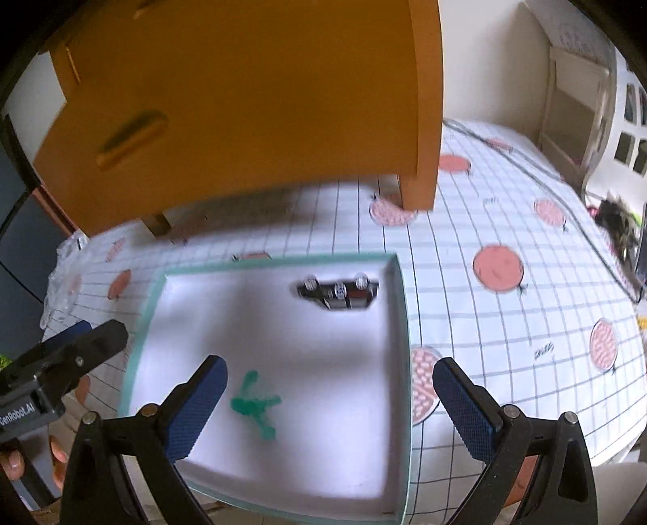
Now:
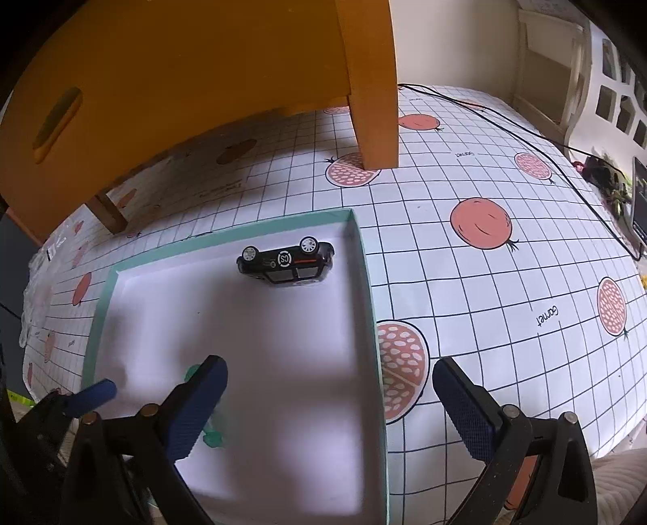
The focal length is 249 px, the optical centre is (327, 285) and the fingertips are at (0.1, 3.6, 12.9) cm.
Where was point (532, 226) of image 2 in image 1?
[541, 271]
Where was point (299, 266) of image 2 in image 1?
[352, 298]
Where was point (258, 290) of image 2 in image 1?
[313, 311]
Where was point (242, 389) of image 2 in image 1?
[293, 392]
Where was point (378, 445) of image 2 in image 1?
[404, 443]
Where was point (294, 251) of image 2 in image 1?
[348, 285]
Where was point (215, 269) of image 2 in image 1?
[271, 288]
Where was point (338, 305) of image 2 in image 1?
[379, 331]
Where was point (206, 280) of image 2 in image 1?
[261, 297]
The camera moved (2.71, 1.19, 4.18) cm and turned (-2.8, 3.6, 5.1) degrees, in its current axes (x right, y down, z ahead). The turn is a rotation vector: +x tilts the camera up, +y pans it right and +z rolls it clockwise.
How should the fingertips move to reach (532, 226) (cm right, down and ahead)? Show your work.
Same point in image 1: (541, 271)
Lens distortion: too large to triangulate
Depth by eye: about 18.3 cm
Right of the camera: about 20.7 cm
Down from the camera: about -6.0 cm
From the fingertips = (right, down, depth) - fingertips = (20.7, -6.0, 18.3) - (0.1, 3.6, 12.9) = (20.6, -9.6, 5.4) cm
Would the fingertips close on that exact spot? no
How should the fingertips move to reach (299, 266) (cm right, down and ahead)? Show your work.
Same point in image 1: (352, 298)
Lens distortion: small
With the camera's turn undone = (352, 298) rotated by (2.8, -3.6, -5.1) degrees = (337, 284)
Parallax in x = 337 - 299 = 38 px
Pixels from centre = 337 - 327 = 10 px
Depth = (focal length * move right - pixels from centre * move ahead) / parallax = (249 * 2.71 - 10 * 4.18) / 38 = (674.79 - 41.8) / 38 = 632.99 / 38 = 16.7 cm
Right of the camera = (x - centre x) * depth / focal length = (299 - 327) * 16.7 / 249 = -1.9 cm
Down from the camera = (y - centre y) * depth / focal length = (266 - 285) * 16.7 / 249 = -1.3 cm
From the fingertips = (right, down, depth) - fingertips = (-1.9, -1.3, 16.7) - (0.1, 3.6, 12.9) = (-2.0, -4.9, 3.8) cm
Would the fingertips close on that exact spot? no
